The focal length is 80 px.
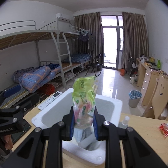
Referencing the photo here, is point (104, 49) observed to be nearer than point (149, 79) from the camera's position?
No

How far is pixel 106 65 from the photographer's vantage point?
353.1 cm

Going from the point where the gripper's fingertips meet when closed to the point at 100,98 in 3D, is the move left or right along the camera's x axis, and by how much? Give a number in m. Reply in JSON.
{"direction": "right", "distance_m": 0.045}

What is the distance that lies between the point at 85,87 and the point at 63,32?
2.067 m

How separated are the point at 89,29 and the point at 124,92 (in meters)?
2.963

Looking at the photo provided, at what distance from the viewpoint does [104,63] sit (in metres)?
3.539

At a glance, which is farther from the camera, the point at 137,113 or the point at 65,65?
the point at 65,65

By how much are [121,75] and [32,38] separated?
315.6 centimetres

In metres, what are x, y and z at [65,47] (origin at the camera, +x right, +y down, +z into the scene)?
(-0.801, -1.609, 3.155)

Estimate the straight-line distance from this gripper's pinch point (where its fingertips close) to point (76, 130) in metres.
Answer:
0.125

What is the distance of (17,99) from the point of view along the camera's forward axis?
0.944 metres

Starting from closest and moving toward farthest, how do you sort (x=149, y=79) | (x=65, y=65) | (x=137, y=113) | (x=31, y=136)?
(x=31, y=136) < (x=149, y=79) < (x=137, y=113) < (x=65, y=65)

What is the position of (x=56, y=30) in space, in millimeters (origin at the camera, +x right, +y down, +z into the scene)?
(-610, -1197, 1383)

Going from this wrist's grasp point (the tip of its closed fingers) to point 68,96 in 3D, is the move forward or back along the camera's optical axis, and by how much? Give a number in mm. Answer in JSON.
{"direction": "forward", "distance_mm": 113}

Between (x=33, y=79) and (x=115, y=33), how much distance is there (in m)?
3.433

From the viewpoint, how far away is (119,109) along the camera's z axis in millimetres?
168

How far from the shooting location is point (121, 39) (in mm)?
2667

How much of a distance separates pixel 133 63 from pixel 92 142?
2810 millimetres

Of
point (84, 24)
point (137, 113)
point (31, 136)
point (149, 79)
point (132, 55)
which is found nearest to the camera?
point (31, 136)

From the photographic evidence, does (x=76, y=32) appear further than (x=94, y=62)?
No

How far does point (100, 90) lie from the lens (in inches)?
74.90

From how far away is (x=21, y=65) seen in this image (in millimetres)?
1655

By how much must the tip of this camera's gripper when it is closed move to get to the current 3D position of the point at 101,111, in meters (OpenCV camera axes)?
(0.052, 0.039, 0.094)

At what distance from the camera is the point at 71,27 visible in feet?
9.961

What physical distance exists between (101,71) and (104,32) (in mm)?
1773

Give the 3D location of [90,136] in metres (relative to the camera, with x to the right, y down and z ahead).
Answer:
(0.021, 0.157, 0.199)

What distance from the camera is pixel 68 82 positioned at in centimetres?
234.0
